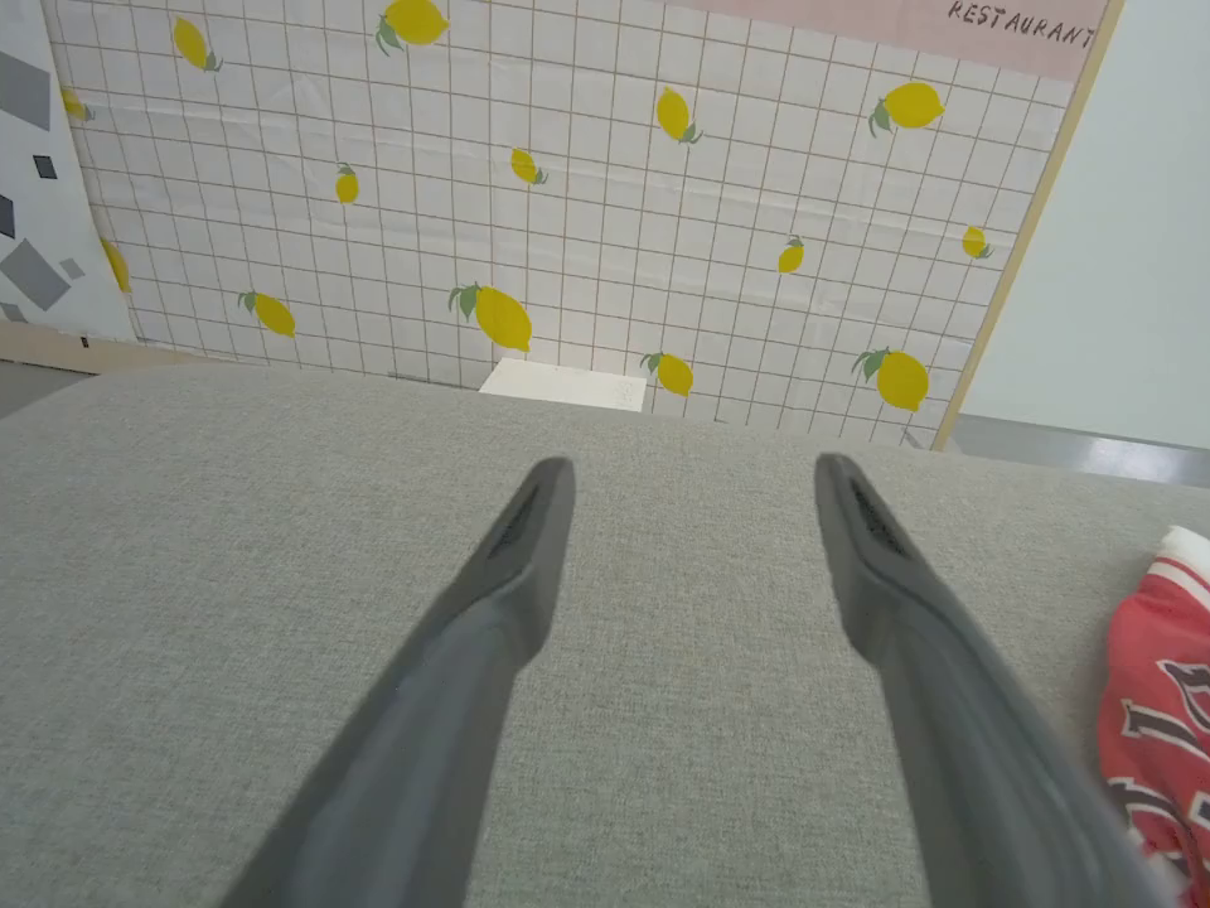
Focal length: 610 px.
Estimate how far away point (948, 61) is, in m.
0.70
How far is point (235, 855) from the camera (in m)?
0.16
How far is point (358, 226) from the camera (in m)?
0.82
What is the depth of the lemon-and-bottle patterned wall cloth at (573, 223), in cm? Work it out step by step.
Actual size ≈ 125.3 cm
Opposite edges: (97, 223), (1021, 223)
Size in the image = 1021 − 97 = 924 px
Distance from the camera = focal length × actual size ÷ size in the image = 610 × 125.3 ÷ 924 = 82.7 cm
